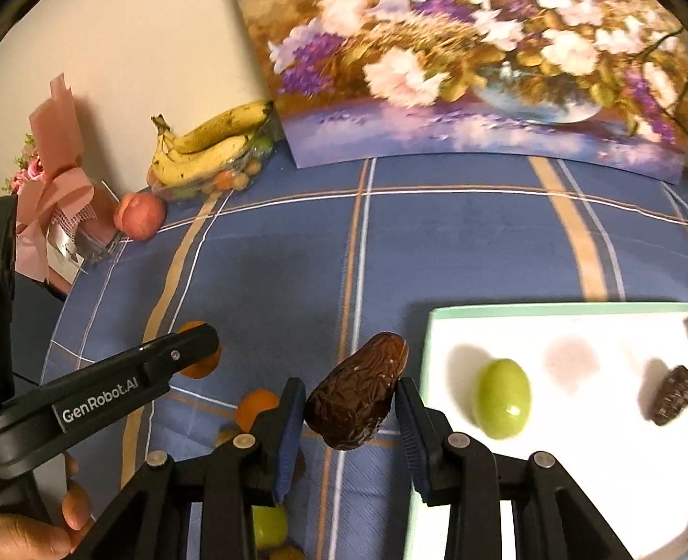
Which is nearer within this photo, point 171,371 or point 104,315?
point 171,371

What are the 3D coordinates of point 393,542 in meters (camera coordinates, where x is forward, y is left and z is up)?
(0.132, -0.032, -0.168)

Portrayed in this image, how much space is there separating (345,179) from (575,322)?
273mm

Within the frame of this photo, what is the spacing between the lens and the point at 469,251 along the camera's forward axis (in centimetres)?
23.0

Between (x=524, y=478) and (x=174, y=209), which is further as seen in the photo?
(x=174, y=209)

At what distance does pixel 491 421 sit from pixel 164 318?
32.7 cm

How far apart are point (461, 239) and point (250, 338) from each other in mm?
202

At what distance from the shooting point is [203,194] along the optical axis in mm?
402

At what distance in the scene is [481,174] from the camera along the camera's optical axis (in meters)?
0.278

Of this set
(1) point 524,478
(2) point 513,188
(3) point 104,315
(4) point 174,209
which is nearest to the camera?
(1) point 524,478

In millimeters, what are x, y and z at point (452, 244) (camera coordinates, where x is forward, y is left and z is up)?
(239, -93, 32)

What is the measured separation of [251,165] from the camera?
368 mm

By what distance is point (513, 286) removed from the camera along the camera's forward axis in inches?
7.98

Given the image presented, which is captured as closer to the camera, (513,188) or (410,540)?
(410,540)

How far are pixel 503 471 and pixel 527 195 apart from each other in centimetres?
27.4

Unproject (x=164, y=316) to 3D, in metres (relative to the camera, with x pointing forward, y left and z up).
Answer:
(0.289, 0.205, -0.036)

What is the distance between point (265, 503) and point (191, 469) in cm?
2.4

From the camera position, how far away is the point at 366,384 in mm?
110

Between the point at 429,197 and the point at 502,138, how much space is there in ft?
0.430

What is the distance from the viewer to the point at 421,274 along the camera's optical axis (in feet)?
0.759

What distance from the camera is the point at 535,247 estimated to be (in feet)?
0.702

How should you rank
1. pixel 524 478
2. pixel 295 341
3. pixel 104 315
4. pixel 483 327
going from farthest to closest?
pixel 104 315
pixel 295 341
pixel 483 327
pixel 524 478

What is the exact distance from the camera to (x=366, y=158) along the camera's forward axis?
0.339 metres
